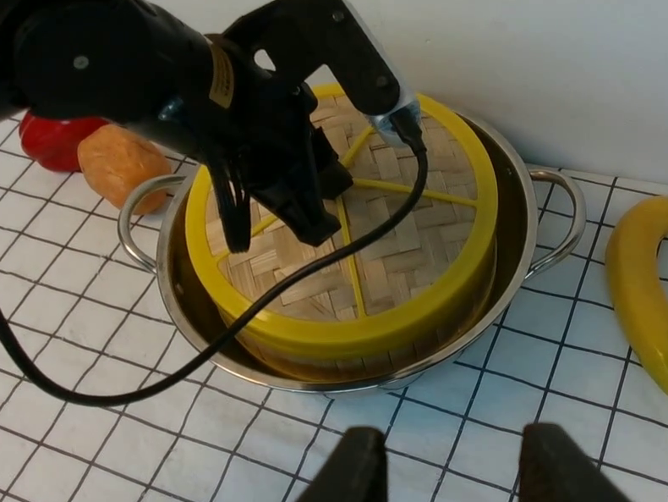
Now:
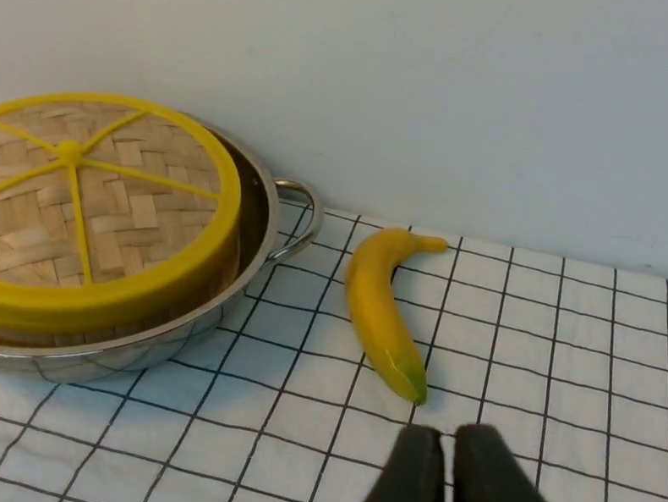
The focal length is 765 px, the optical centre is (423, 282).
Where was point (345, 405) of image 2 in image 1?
[614, 408]
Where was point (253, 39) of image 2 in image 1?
[499, 9]
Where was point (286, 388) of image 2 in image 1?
[551, 387]
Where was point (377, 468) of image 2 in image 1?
[654, 480]
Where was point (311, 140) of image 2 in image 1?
[562, 104]
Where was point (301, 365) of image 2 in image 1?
[564, 360]
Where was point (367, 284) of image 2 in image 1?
[632, 272]
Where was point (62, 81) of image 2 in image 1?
hidden
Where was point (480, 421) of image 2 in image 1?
out of view
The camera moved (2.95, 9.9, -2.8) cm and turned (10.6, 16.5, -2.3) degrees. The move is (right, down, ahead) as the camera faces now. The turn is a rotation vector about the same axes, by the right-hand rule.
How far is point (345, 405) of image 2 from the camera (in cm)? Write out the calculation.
In image 1: (614, 408)
Lens distortion: small
Corrected for the turn = (614, 408) rotated by (-10.6, -16.5, 2.3) degrees = (385, 558)
Disparity in y = 558 - 405 = 153 px
Pixels from centre = 558 - 282 = 276 px
Depth = (focal length * move down - pixels from centre * move ahead) / disparity = (765 * 9.9 - 276 * (-2.8)) / 153 = (7573.5 - (-772.8)) / 153 = 8346.3 / 153 = 54.6 cm
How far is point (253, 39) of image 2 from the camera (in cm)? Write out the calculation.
In image 1: (499, 9)
Lens distortion: small
Corrected for the turn = (499, 9) rotated by (-10.6, -16.5, 2.3) degrees = (286, 158)
Disparity in y = 158 - 39 = 119 px
Pixels from centre = 158 - 282 = -124 px
Depth = (focal length * move down - pixels from centre * move ahead) / disparity = (765 * 9.9 - (-124) * (-2.8)) / 119 = (7573.5 - 347.2) / 119 = 7226.3 / 119 = 60.7 cm
